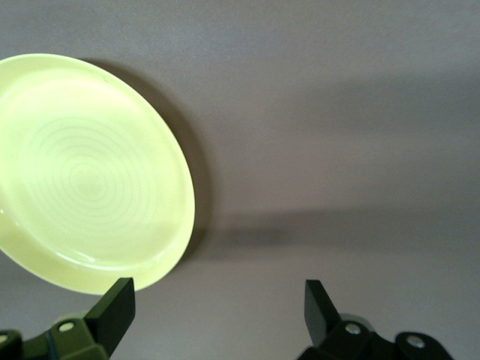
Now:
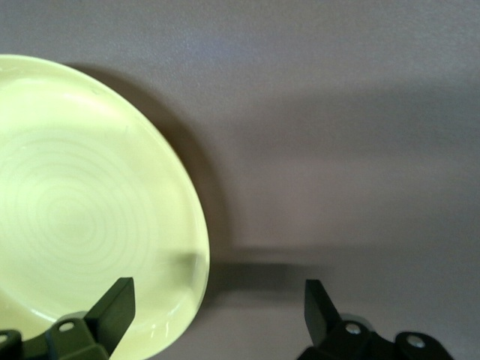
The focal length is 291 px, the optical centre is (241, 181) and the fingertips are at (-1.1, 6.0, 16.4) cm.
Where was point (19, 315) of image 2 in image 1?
[47, 257]
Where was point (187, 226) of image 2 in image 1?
[178, 190]
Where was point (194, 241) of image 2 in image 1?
[183, 202]
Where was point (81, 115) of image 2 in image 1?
[95, 98]
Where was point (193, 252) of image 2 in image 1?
[182, 211]
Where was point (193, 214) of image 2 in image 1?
[184, 181]
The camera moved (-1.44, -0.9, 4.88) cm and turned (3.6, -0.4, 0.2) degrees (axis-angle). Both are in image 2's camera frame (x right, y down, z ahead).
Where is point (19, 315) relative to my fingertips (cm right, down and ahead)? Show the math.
Match in image 1: (47, 257)
Lens distortion: small
Without the rotation = (47, 257) rotated by (-3.6, 0.4, -0.2) degrees = (47, 277)
Shift in y = 277 - 315 = -38 px
Pixels from centre = 277 - 181 = 96 px
Depth = (focal length * move down - pixels from centre * move ahead) / shift = (291 * (-0.9) - 96 * 4.88) / (-38) = (-261.9 - 468.48) / (-38) = -730.38 / (-38) = 19.2 cm
Right of the camera: about -14.8 cm
Down from the camera: about 9.0 cm
From the fingertips = (right, down, depth) - fingertips = (-14.8, 9.0, 19.2) - (-1.1, 6.0, 16.4) = (-13.7, 3.0, 2.8) cm
Between the fingers? no
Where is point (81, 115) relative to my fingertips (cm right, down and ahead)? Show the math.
Match in image 1: (95, 98)
Lens distortion: small
Without the rotation = (95, 98) rotated by (-3.6, 0.4, -0.2) degrees = (100, 118)
Shift in x = 100 - 81 = 19 px
Pixels from centre = 100 - 241 = -141 px
Depth = (focal length * move right - pixels from centre * move ahead) / shift = (291 * (-1.44) - (-141) * 4.88) / 19 = (-419.04 - (-688.08)) / 19 = 269.04 / 19 = 14.2 cm
Right of the camera = (x - centre x) * depth / focal length = (81 - 241) * 14.2 / 291 = -7.8 cm
Down from the camera = (y - centre y) * depth / focal length = (115 - 181) * 14.2 / 291 = -3.2 cm
From the fingertips = (right, down, depth) - fingertips = (-7.8, -3.2, 14.2) - (-1.1, 6.0, 16.4) = (-6.7, -9.2, -2.2) cm
Between the fingers? no
